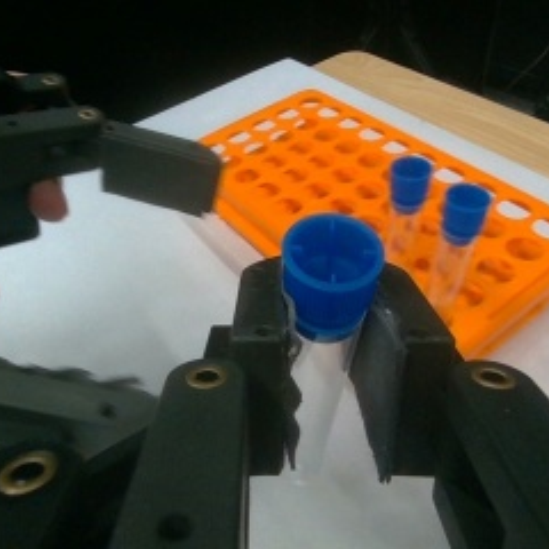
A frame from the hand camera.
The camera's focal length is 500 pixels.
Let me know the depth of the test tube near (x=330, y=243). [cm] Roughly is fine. 7
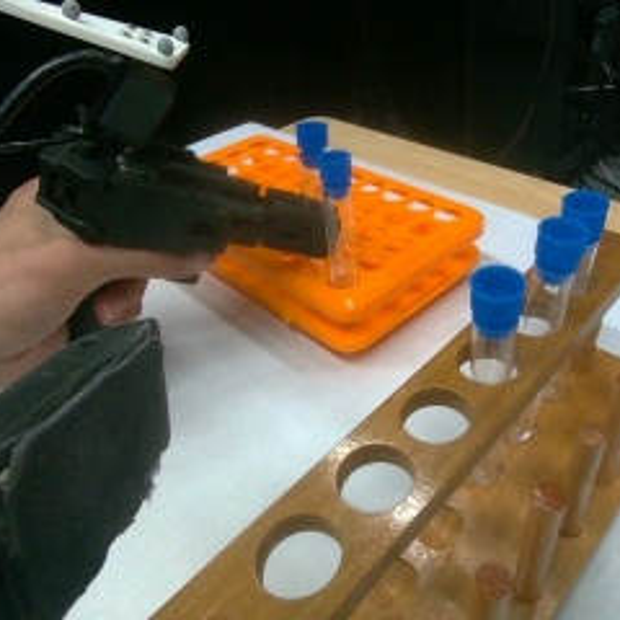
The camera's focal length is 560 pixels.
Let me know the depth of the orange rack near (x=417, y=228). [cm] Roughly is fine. 35
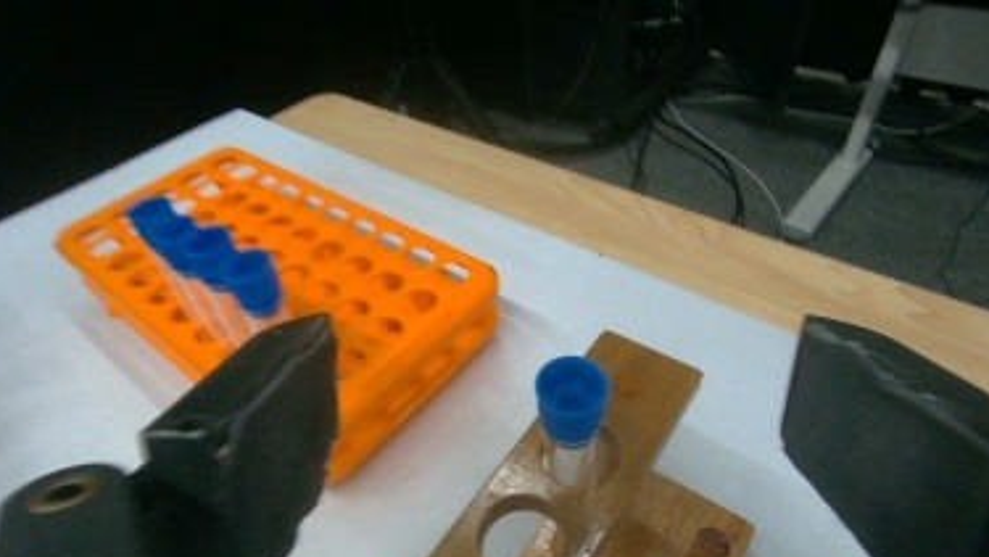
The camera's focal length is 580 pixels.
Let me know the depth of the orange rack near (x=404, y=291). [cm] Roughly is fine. 27
